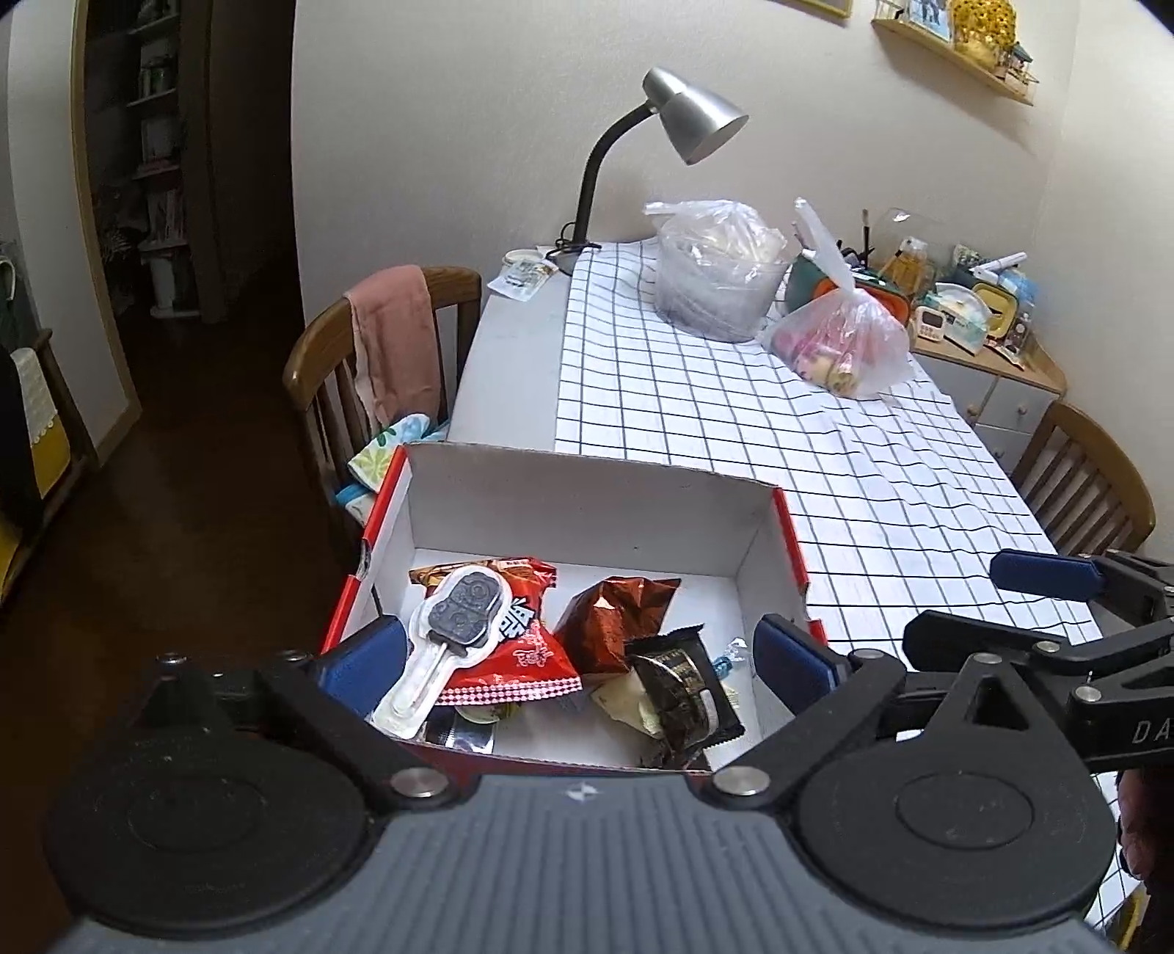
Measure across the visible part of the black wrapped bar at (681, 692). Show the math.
True size ≈ 4.1 cm
Opposite edges: (651, 705), (718, 677)
Size in pixels = √((718 − 651)² + (705 − 677)²) = 73 px
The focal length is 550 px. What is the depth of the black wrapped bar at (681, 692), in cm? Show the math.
Depth = focal length × true size / size in pixels = 550 × 4.1 / 73 = 30.9 cm
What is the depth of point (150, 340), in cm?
206.3
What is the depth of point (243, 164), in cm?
197.8
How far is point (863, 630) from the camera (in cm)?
42.9
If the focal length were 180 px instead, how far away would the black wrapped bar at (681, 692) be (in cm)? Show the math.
Depth = focal length × true size / size in pixels = 180 × 4.1 / 73 = 10.1 cm
